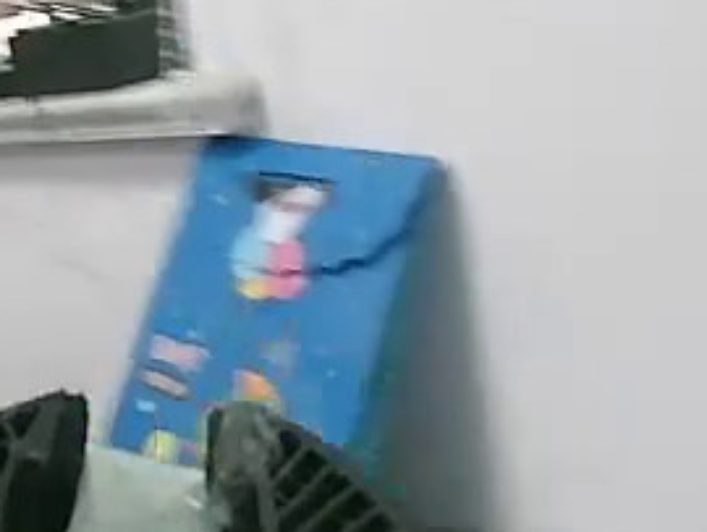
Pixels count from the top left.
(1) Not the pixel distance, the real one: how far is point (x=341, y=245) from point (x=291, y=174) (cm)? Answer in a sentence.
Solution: The 3D distance between point (x=341, y=245) and point (x=291, y=174) comes to 7.0 cm.
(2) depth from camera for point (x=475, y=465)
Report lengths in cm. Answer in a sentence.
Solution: The camera is separated from point (x=475, y=465) by 68.7 cm.
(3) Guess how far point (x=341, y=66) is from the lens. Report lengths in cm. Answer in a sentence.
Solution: Point (x=341, y=66) has a depth from the camera of 68.0 cm.
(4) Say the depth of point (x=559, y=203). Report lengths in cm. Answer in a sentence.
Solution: Relative to the camera, point (x=559, y=203) sits at a depth of 60.4 cm.
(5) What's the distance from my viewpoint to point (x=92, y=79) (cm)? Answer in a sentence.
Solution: The camera sees point (x=92, y=79) at a depth of 86.3 cm.
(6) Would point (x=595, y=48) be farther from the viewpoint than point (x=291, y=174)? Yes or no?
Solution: No.
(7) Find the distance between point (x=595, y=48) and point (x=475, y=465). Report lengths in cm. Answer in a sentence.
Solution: The segment joining point (x=595, y=48) and point (x=475, y=465) has a length of 25.0 cm.
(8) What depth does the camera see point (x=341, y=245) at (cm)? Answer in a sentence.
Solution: In this image, the depth of point (x=341, y=245) is roughly 65.8 cm.
